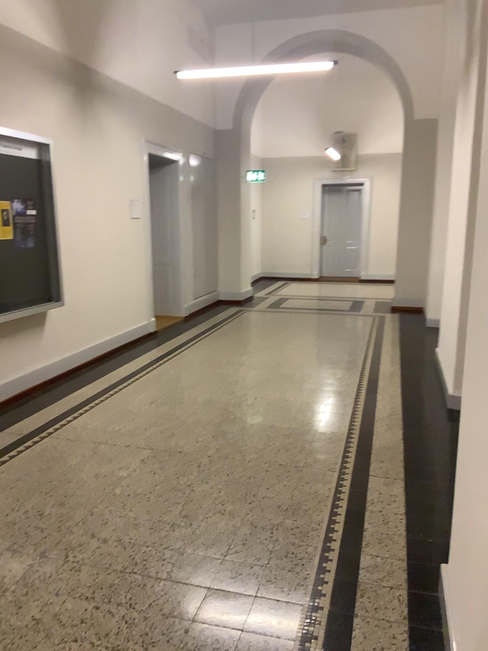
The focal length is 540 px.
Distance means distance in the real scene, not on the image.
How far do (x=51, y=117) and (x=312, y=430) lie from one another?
3483 mm

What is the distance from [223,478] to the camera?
10.4 ft

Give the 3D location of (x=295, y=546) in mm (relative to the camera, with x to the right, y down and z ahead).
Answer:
(241, 1060, 2512)

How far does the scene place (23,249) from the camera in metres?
4.45

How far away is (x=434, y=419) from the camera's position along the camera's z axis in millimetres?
4020

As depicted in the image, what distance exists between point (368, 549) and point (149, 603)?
101 centimetres

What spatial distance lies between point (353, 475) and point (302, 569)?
0.96 m

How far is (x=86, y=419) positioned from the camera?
13.3 ft

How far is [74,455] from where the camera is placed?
3.48 metres

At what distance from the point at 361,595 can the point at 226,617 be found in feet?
1.83

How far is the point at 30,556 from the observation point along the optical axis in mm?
2451

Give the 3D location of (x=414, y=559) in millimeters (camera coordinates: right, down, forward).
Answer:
(769, 1082, 2430)

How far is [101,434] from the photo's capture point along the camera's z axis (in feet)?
12.4

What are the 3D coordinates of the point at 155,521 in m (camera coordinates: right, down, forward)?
(-0.44, 1.02, 2.73)

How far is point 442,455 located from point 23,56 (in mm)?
4386

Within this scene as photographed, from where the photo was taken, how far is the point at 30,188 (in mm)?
4484

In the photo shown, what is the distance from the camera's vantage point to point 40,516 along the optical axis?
2777mm

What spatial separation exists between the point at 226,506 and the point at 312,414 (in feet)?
4.80
